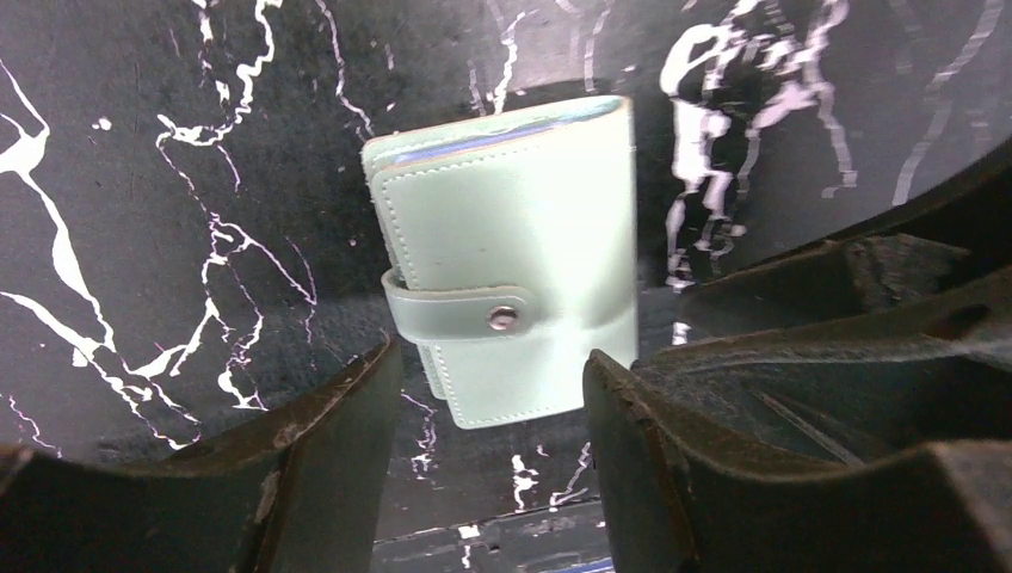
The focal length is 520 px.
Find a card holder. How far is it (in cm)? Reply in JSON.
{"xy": [504, 190], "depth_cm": 14.1}
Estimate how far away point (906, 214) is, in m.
0.132
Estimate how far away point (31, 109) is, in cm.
12.8
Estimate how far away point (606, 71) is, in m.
0.149
